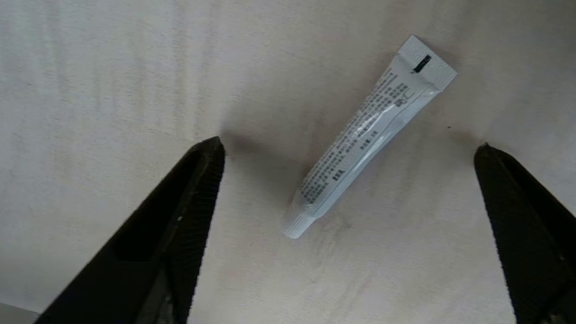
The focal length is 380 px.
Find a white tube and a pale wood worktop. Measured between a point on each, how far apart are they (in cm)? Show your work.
White tube: at (365, 135), depth ≈ 11.7 cm
Pale wood worktop: at (84, 59), depth ≈ 12.2 cm
Offset across the image ≈ 9.3 cm
Depth offset = 12.2 − 11.7 = 0.5 cm
Distance = √(offset across the image² + depth offset²) = √(9.3² + 0.5²) = 9.3 cm
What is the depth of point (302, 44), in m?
0.115
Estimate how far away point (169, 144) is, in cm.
13.3
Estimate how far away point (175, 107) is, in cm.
12.7
